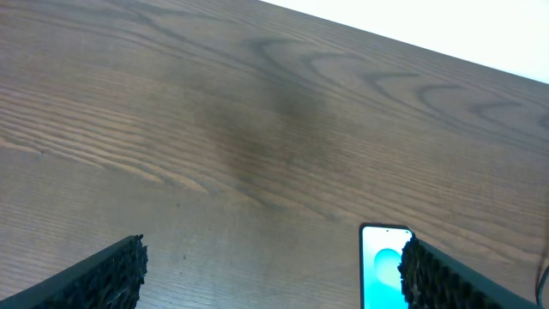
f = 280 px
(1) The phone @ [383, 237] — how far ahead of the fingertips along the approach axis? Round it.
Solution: 22 cm
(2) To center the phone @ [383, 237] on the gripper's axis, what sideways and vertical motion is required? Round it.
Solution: Right 15 cm, down 19 cm
